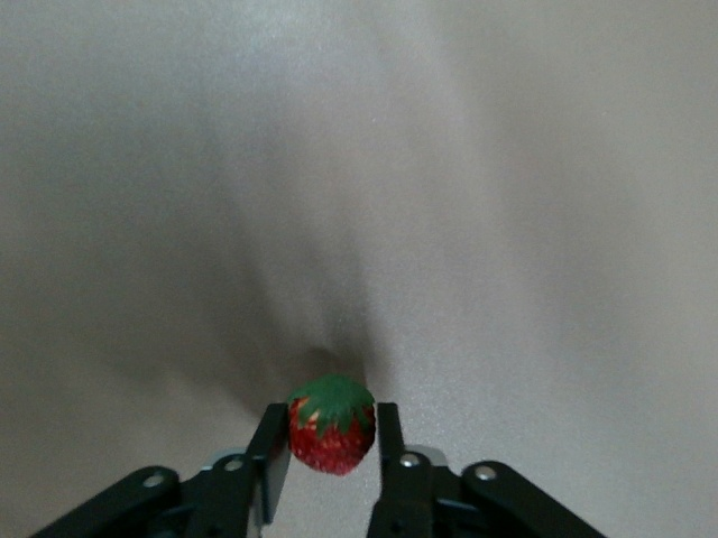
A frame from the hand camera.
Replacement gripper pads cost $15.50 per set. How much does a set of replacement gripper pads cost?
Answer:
A set of replacement gripper pads costs $15.50.
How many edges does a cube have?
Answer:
A cube has 12 edges.
What's the z-distance of the surface at (36, 443) from the camera in millimetres? No need to be exact.
Answer:
156 mm
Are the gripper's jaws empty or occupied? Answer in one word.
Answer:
Occupied
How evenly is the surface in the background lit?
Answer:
It is lit unevenly, with soft shadows and brighter patches across it.
Is the surface at (586, 130) at a shallower depth than the surface at (10, 387)? Write 1 for yes and 0 for no.
Answer:
0
Depth of the strawberry located at (332, 425) from the viewer in millimetres? No need to be exact.
Answer:
138 mm
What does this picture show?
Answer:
A black two-fingered gripper is holding a red strawberry with a green top above a plain greyish surface.
